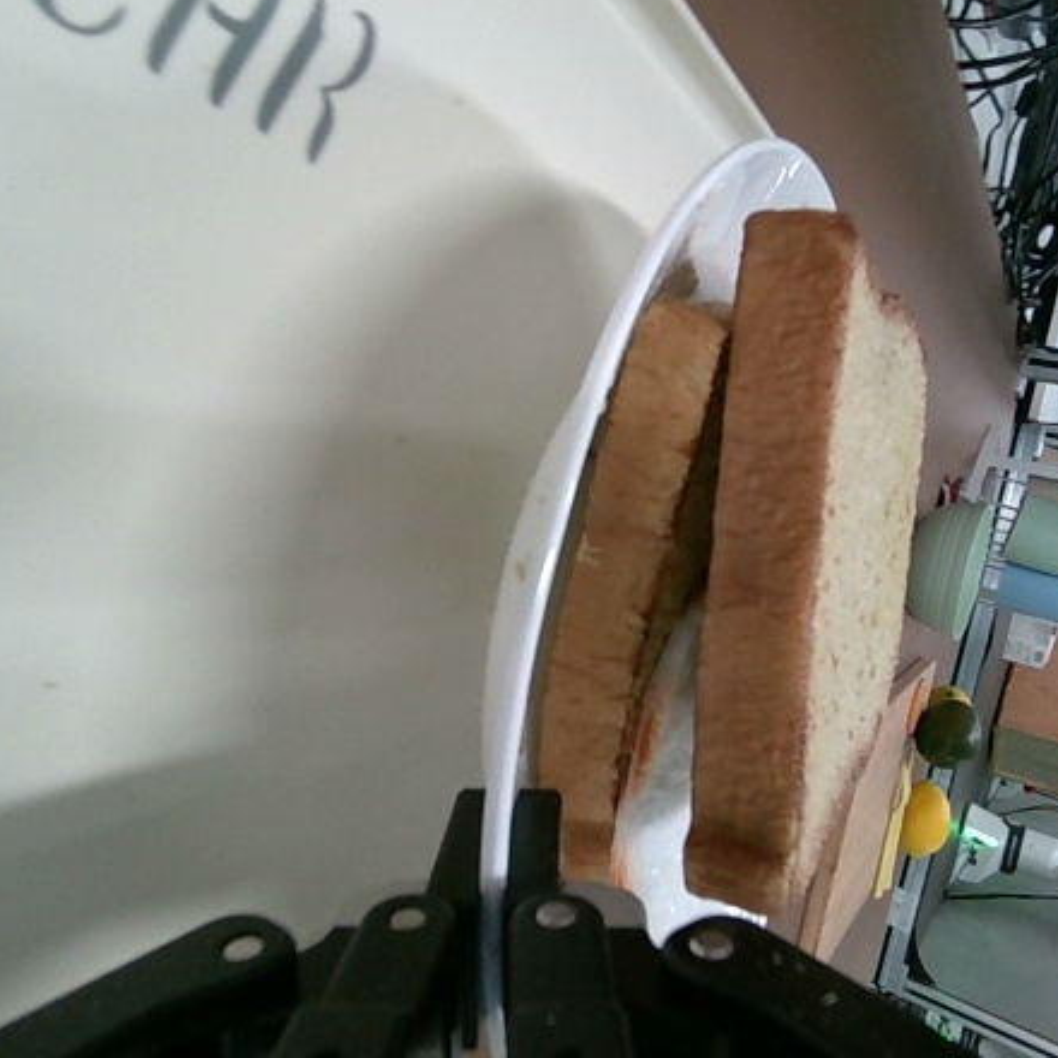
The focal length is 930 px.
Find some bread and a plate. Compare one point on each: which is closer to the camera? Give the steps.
Bread: at (825, 385), depth ≈ 16.3 cm
Plate: at (765, 174), depth ≈ 20.1 cm
Comparison: 16.3 < 20.1
Answer: bread
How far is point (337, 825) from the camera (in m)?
0.211
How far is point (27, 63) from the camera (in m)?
0.123
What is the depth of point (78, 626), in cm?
14.6
